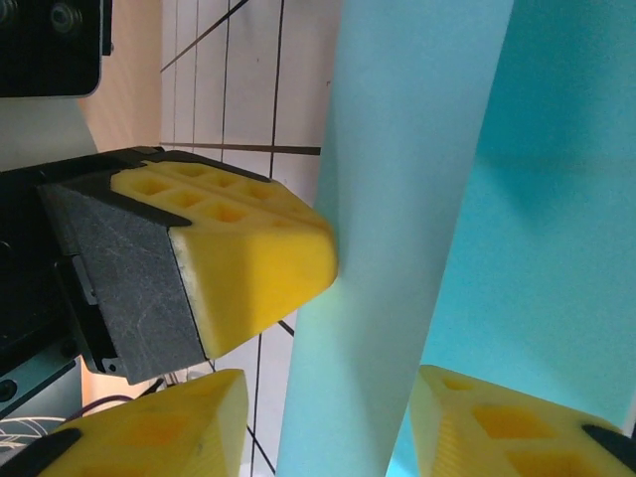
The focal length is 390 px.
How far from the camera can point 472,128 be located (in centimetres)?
7.0

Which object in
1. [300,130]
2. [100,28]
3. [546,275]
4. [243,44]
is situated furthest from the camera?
[243,44]

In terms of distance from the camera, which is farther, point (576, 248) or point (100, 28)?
point (100, 28)

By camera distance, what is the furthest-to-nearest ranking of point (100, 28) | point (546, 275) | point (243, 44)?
point (243, 44) → point (100, 28) → point (546, 275)

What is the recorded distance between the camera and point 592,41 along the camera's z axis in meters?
0.09

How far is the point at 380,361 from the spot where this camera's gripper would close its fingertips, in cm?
1.4

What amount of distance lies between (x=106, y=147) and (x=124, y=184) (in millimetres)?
603

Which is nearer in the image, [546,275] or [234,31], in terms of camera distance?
[546,275]

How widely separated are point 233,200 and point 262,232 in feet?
0.06

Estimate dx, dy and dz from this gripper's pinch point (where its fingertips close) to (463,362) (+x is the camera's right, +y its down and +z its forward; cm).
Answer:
(4.3, 0.3, 2.9)

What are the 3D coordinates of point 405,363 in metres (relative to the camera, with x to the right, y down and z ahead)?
(0.020, 0.027, 0.087)

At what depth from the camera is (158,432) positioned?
7.1cm

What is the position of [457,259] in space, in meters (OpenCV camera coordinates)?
(0.044, 0.005, 0.123)

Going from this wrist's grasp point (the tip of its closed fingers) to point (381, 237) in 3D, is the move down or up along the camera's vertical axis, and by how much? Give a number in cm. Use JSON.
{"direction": "up", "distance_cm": 3.6}

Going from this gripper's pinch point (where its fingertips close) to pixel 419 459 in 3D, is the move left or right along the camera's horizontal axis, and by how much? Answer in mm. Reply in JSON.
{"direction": "right", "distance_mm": 19}

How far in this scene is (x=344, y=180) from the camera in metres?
0.10

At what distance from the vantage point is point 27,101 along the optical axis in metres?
0.11

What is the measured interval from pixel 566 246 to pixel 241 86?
246mm

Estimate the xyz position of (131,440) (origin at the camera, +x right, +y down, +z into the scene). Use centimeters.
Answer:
(-3.0, 3.2, 6.3)

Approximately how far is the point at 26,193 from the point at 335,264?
83 mm

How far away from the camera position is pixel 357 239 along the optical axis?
100 millimetres

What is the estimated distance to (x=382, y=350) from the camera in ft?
0.31

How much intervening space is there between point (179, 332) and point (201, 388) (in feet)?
0.07

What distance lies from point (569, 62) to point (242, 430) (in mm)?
115

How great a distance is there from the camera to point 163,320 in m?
0.10

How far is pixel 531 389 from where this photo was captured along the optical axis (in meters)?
0.10
